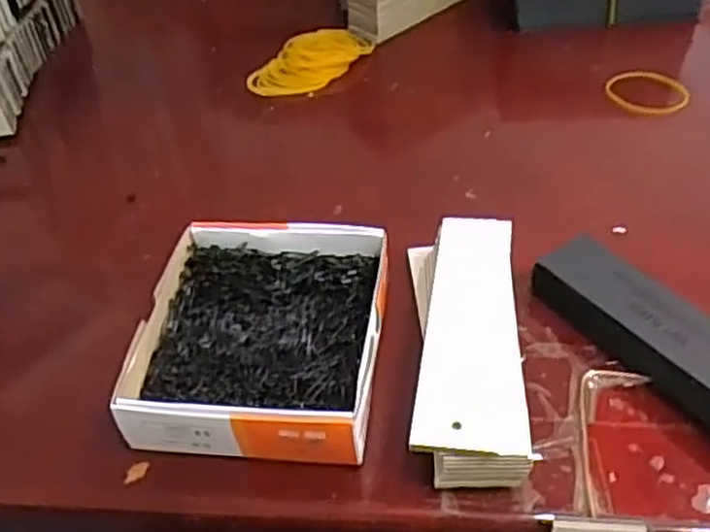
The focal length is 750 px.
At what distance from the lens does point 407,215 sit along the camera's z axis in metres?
0.402

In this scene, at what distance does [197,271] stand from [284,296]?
0.046m

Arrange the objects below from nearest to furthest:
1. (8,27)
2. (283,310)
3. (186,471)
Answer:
1. (186,471)
2. (283,310)
3. (8,27)

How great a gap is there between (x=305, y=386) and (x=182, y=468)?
0.197 feet

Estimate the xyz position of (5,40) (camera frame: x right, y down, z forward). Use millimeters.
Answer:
(-234, -151, 505)

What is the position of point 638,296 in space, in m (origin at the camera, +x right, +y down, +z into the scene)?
(0.123, 0.013, 0.327)

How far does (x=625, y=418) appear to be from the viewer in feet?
1.008

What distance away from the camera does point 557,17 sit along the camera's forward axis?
54.7cm

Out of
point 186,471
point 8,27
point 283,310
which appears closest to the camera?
point 186,471

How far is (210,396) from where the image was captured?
1.025ft

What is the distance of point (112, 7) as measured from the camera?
0.785 metres

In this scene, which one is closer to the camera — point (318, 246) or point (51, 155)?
point (318, 246)

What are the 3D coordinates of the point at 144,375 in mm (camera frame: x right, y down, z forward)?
(-90, 46, 320)

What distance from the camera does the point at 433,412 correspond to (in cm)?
28.1

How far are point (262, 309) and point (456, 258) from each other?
91mm

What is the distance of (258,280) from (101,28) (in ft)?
1.751

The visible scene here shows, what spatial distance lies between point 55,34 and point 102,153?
0.352ft

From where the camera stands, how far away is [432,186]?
0.425 metres

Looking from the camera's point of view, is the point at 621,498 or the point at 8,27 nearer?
the point at 621,498

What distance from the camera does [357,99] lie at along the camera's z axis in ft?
1.671

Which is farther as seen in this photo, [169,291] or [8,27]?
[8,27]

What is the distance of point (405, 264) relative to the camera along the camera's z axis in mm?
376

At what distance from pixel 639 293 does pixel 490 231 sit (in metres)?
0.072
